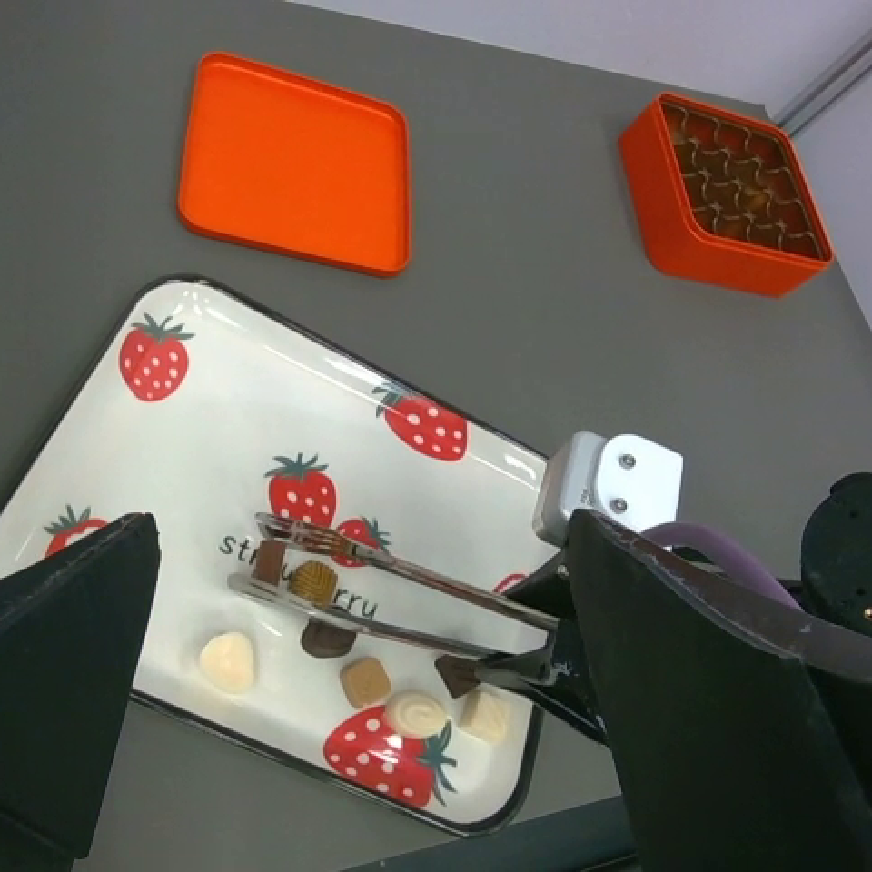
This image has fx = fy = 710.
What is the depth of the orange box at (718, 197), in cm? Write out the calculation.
Actual size ≈ 21.5 cm
Edges: (681, 97), (755, 294)
Apparent size = √((755 − 681)² + (294 − 97)²) = 210 px
Distance = focal length × actual size ÷ apparent size = 710 × 21.5 ÷ 210 = 72.7 cm
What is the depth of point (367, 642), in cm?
44.5
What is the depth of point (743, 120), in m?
0.745
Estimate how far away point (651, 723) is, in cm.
10.5
